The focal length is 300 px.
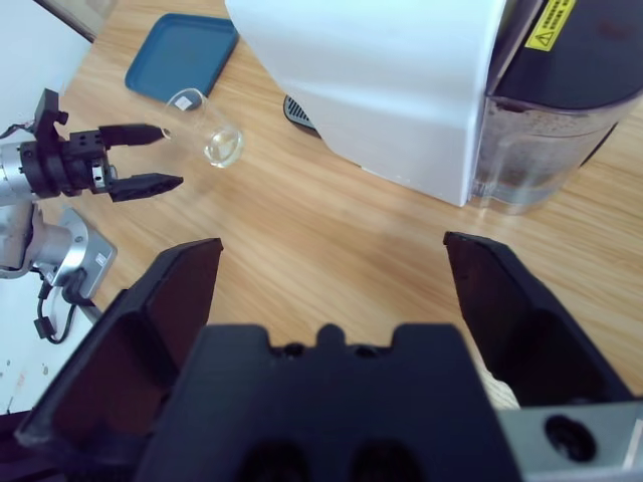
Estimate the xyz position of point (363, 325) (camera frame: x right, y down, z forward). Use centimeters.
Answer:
(3.6, 7.7, 32.3)

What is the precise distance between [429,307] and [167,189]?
1.092ft

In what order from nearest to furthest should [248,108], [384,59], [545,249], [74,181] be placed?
[384,59] < [545,249] < [74,181] < [248,108]

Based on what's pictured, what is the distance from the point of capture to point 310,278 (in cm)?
35.8

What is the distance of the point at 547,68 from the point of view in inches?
5.81

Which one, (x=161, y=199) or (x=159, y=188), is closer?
(x=159, y=188)

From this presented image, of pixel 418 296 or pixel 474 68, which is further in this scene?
pixel 418 296

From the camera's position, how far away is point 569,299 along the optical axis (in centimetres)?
26.2

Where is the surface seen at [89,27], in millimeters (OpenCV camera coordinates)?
(-692, -656, 825)

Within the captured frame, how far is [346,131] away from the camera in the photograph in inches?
11.32

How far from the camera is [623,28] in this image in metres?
0.137

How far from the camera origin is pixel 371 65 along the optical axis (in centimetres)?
18.5

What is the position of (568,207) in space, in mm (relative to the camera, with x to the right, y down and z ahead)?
(223, -44, 277)

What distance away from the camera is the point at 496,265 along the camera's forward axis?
0.087 meters

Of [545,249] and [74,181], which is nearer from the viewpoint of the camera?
[545,249]

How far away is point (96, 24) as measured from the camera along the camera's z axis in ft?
2.735

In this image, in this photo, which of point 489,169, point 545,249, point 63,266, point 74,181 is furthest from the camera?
point 63,266

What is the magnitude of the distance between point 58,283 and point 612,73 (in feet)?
2.324

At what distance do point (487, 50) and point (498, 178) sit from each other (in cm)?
11.5

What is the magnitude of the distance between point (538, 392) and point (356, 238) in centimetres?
27.9

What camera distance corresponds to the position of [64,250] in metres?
0.492

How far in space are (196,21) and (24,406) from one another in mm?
771

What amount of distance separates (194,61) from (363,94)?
45.8 cm
